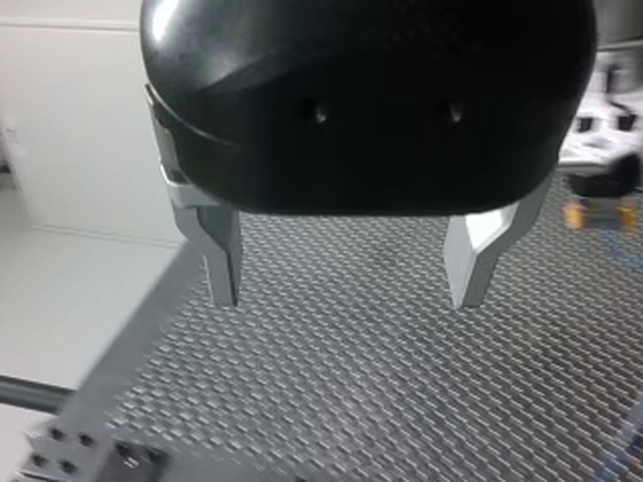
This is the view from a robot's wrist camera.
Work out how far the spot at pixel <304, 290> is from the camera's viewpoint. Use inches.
29.2 in
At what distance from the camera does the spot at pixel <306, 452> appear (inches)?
21.7 in
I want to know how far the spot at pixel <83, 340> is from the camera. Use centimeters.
165.7 cm
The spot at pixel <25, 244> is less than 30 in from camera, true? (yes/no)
no
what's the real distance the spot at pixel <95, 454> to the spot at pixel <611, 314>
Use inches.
22.4 in
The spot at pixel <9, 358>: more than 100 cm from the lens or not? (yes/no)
yes
